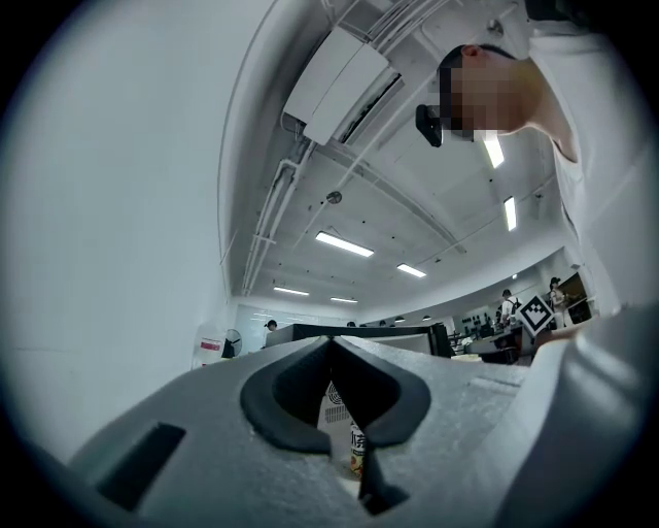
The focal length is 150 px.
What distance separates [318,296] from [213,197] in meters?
5.402

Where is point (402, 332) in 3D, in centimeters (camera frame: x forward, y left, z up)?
(35.4, -18.6, -17.9)

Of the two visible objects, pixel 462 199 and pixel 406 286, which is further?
pixel 406 286

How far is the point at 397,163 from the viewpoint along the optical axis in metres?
2.086

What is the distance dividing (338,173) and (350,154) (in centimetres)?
56.2

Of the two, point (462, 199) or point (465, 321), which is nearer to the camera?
point (462, 199)

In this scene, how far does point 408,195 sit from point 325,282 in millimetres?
4518

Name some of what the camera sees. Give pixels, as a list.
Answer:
- bottle [357,452]

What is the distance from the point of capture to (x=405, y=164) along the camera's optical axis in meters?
2.085

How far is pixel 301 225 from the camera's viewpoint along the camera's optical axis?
355.4 centimetres

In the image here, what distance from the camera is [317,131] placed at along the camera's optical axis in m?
1.219

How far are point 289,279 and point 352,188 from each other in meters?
4.119

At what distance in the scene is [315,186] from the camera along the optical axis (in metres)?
2.667

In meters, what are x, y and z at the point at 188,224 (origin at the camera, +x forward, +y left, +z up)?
(0.704, 0.803, 0.219)

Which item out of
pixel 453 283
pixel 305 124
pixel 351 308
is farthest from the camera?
pixel 351 308

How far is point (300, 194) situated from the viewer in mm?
2823

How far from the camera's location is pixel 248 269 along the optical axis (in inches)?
135.68

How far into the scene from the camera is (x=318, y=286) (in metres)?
6.146
